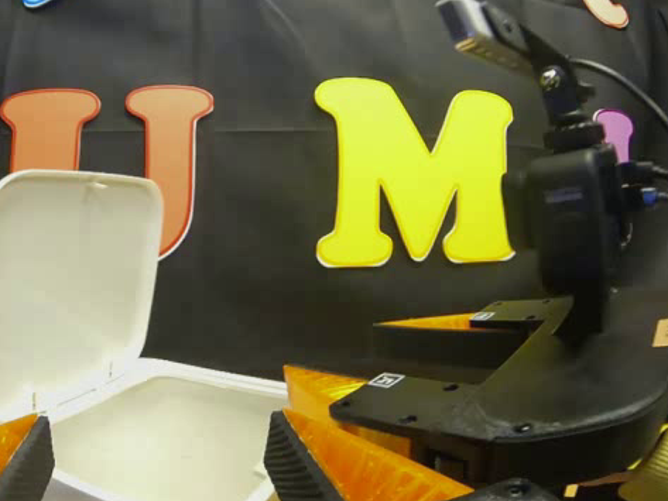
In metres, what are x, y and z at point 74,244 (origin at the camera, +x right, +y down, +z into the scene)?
(-0.159, -0.003, 0.245)

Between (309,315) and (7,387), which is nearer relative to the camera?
(7,387)

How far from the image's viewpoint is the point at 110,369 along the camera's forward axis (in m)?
0.317

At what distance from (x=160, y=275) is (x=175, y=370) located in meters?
0.226

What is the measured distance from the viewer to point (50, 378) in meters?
0.245

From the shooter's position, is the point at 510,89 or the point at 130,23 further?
the point at 510,89

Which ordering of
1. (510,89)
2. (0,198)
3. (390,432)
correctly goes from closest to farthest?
(390,432) → (0,198) → (510,89)

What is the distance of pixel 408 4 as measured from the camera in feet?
2.149

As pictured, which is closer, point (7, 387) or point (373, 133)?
point (7, 387)

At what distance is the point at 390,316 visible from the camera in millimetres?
670

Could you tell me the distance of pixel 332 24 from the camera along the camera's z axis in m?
0.606

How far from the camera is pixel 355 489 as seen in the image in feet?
0.321

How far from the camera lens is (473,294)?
726 millimetres

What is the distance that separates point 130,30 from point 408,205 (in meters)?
0.483

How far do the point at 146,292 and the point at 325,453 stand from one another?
0.280 meters

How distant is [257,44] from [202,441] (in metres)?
0.562

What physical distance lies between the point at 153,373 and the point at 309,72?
0.490 m

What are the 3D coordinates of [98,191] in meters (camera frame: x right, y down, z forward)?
(-0.147, -0.043, 0.255)

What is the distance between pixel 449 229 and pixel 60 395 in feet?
1.912

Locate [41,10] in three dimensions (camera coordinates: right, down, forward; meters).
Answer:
(-0.377, -0.397, 0.454)

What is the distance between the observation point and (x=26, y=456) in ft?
0.302

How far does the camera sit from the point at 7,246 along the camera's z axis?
189 millimetres

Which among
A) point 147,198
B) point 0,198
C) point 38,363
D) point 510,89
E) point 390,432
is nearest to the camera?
point 390,432
